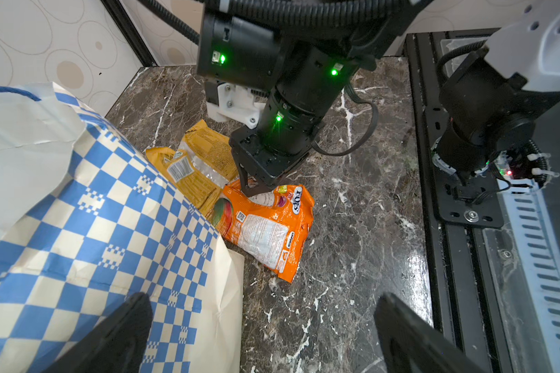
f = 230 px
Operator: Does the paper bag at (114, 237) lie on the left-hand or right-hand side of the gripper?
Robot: Left
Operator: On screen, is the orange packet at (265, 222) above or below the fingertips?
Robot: Above
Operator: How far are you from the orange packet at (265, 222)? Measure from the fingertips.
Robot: ~22.0 centimetres
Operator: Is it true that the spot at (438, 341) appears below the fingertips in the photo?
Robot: Yes
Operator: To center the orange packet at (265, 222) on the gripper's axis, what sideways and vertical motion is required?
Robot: 0.2 centimetres right and 11.1 centimetres down
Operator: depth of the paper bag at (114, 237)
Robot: ~14.0 centimetres
